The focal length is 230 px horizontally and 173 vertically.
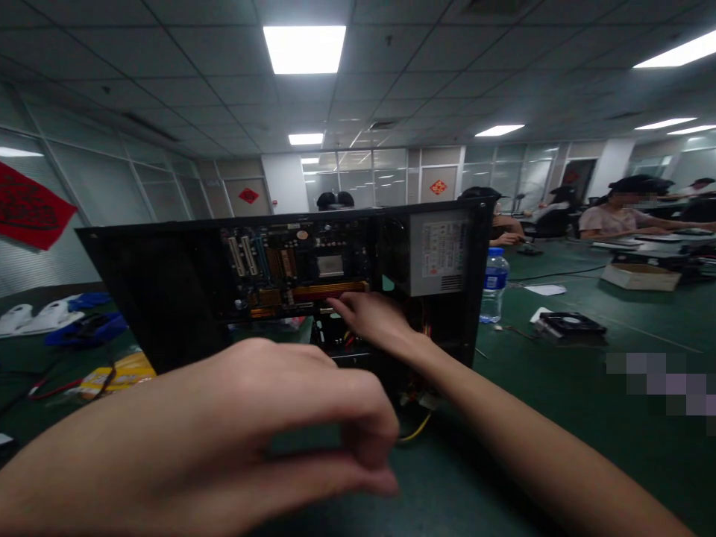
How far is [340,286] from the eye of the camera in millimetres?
427

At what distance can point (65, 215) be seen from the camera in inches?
83.32

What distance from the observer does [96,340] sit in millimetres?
474

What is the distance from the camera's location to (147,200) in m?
3.251

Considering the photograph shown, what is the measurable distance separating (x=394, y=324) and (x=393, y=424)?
21.5 centimetres

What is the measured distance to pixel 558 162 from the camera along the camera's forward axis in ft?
26.197

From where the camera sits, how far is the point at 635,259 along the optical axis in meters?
0.931

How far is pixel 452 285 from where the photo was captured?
0.312 metres

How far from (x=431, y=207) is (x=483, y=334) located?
457 mm

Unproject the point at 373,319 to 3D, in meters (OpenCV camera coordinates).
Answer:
(0.019, 0.086, 0.301)

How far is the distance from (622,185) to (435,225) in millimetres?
2786

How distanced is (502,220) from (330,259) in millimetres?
1562

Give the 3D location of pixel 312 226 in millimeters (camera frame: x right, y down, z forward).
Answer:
(-78, -94, 388)

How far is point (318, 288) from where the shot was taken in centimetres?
41.6

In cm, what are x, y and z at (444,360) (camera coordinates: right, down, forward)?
(9.4, 13.5, 26.8)

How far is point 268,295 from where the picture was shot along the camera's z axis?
16.06 inches
